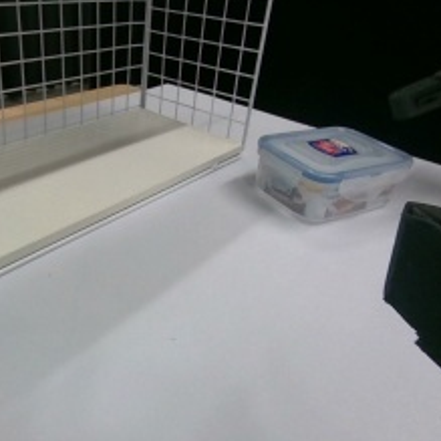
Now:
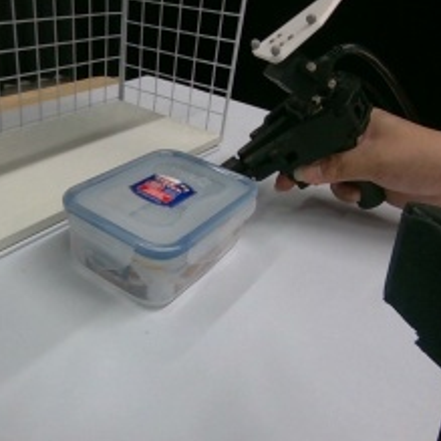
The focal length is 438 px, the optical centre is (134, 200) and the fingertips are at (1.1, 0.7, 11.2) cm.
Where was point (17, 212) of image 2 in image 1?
[42, 217]
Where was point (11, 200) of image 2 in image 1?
[36, 206]
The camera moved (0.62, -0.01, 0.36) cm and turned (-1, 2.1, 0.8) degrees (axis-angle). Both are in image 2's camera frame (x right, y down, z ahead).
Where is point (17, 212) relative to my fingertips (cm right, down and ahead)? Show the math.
Same point in image 1: (42, 217)
Lens distortion: small
Without the rotation = (42, 217) rotated by (1, -2.1, -0.8) degrees = (25, 211)
Disparity in x = 25 - 17 = 8 px, too small to triangulate
Depth by eye ≈ 32.4 cm
Right of the camera = (x - centre x) · depth / focal length = (17 - 134) · 32.4 / 438 = -8.7 cm
Down from the camera = (y - centre y) · depth / focal length = (212 - 200) · 32.4 / 438 = 0.9 cm
Offset = (right, down, depth) - fingertips = (-8.7, 0.9, 32.4) - (1.1, 0.7, 11.2) = (-9.8, 0.2, 21.2) cm
Would the fingertips close on that exact spot? no
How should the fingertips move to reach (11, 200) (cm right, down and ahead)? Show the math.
Same point in image 1: (36, 206)
Lens distortion: small
Without the rotation = (36, 206) rotated by (1, -2.1, -0.8) degrees = (19, 200)
Disparity in x = 19 - 11 = 8 px, too small to triangulate
Depth by eye ≈ 33.8 cm
Right of the camera = (x - centre x) · depth / focal length = (11 - 134) · 33.8 / 438 = -9.5 cm
Down from the camera = (y - centre y) · depth / focal length = (200 - 200) · 33.8 / 438 = 0.0 cm
Offset = (right, down, depth) - fingertips = (-9.5, 0.0, 33.8) - (1.1, 0.7, 11.2) = (-10.6, -0.7, 22.6) cm
Would the fingertips close on that exact spot? no
